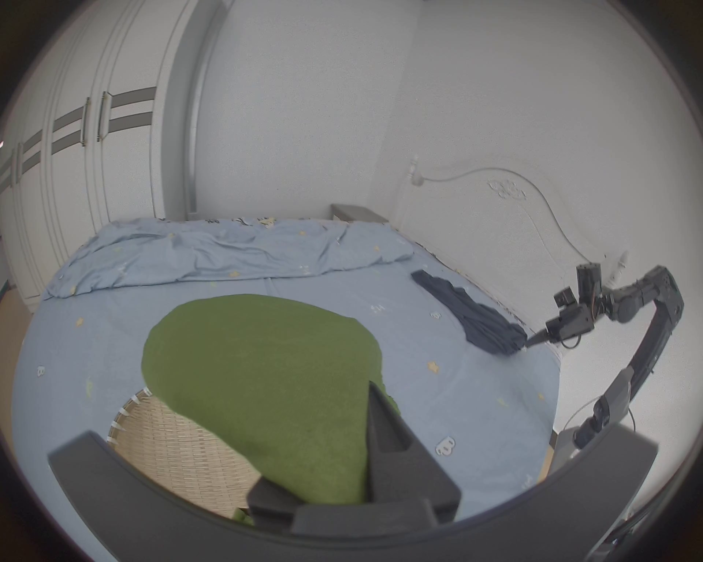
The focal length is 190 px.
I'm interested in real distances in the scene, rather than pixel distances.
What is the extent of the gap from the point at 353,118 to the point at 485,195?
1221mm

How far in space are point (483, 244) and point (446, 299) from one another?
508mm

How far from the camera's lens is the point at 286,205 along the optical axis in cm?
149.5

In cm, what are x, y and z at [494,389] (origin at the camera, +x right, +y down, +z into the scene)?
(40.7, 30.7, 41.1)

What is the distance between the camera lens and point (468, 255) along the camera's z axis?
102.7cm

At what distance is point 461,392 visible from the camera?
0.40 meters

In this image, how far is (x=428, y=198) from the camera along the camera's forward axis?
119.7cm

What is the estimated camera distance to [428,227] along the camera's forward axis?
1241mm

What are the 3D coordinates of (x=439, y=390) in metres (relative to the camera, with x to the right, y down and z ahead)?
(0.210, 0.262, 0.391)

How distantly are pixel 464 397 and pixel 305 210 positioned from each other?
1681mm

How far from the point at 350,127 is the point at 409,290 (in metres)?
1.48

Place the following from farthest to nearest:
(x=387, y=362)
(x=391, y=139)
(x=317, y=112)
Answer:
1. (x=391, y=139)
2. (x=317, y=112)
3. (x=387, y=362)

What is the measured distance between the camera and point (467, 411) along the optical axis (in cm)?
34.9

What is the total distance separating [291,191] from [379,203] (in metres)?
0.81

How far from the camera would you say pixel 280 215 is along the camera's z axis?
4.984 feet

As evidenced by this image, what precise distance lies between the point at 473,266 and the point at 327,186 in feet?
4.35

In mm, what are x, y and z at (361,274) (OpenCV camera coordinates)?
(41, -28, 751)

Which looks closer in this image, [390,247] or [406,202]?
[390,247]

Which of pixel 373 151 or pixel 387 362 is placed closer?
pixel 387 362

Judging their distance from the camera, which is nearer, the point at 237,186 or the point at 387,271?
the point at 387,271

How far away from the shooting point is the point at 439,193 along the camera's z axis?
1.12 metres

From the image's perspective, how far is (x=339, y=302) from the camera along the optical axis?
0.58 metres

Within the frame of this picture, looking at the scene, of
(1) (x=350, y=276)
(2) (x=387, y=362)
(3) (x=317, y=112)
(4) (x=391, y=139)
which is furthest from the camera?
(4) (x=391, y=139)
